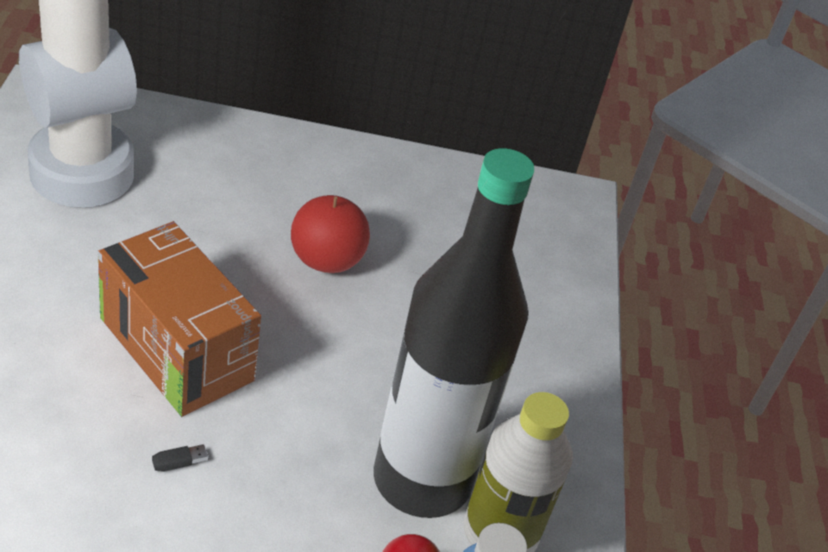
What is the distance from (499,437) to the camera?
79.4 centimetres

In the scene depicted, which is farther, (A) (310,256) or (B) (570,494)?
(A) (310,256)

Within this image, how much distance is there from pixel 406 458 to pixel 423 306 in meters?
0.135

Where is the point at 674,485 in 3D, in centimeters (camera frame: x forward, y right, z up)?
(207.9, 45.6, -36.5)

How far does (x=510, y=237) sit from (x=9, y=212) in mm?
511

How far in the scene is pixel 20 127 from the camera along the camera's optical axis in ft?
3.613

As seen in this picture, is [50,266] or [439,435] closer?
[439,435]

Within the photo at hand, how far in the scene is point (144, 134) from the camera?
1.123 meters

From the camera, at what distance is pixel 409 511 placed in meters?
0.862

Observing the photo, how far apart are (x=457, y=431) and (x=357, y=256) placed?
0.833 ft

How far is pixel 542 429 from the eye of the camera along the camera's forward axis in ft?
2.506

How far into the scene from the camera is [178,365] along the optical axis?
2.817ft

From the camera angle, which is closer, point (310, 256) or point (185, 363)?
point (185, 363)

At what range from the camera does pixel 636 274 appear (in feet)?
8.064

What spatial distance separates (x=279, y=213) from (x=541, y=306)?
24.9cm

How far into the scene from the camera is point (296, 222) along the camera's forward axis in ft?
3.283

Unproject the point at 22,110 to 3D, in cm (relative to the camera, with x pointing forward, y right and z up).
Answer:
(111.9, -36.8, 15.5)
